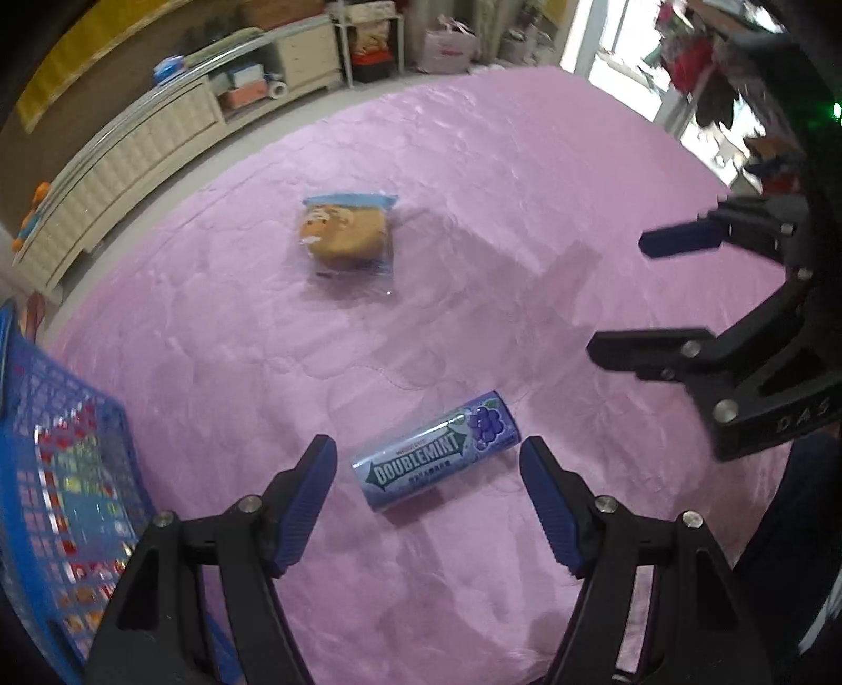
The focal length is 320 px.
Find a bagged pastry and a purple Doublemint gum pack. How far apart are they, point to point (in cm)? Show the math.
Bagged pastry: pixel (348, 238), depth ~ 17.5 cm
Purple Doublemint gum pack: pixel (436, 451), depth ~ 13.7 cm
Difference across the image ~ 12.0 cm
Depth difference = 17.5 - 13.7 = 3.8 cm
Total distance = sqrt(difference across the image**2 + depth difference**2) = sqrt(12.0**2 + 3.8**2) = 12.6 cm
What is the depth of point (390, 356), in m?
0.173
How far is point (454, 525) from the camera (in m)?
0.141
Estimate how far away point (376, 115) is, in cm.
26.7
